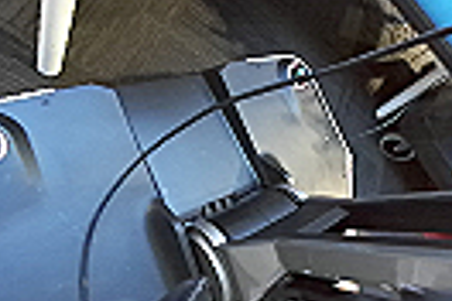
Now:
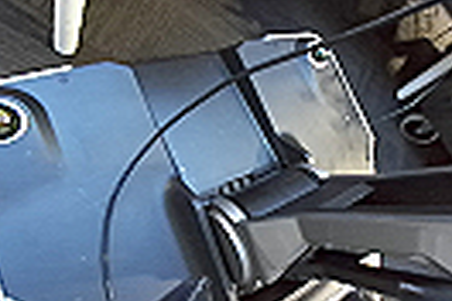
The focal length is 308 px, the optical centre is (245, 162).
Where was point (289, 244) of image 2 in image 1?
[267, 269]
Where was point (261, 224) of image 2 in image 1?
[241, 248]
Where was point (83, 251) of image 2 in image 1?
[62, 277]
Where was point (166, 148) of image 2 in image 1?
[148, 172]
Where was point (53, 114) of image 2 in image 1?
[32, 135]
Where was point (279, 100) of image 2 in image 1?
[260, 122]
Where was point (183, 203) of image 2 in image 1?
[163, 224]
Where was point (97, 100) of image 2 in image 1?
[79, 123]
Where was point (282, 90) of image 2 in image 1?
[264, 112]
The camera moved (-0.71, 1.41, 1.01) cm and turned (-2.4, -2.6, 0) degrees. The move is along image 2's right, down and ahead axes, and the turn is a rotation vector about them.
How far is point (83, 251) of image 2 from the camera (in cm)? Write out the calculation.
In image 1: (62, 277)
Lens distortion: small
With the camera's turn undone = (62, 277) rotated by (2.4, 2.6, 0) degrees = (83, 260)
Parallax in y = 260 − 251 = 9 px, too small to triangulate
Estimated depth ≈ 37.7 cm
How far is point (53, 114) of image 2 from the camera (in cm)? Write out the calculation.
In image 1: (32, 135)
Lens distortion: small
With the camera's turn undone = (32, 135) rotated by (2.4, 2.6, 0) degrees = (51, 123)
Parallax in y = 123 − 114 = 9 px, too small to triangulate
Estimated depth ≈ 40.1 cm
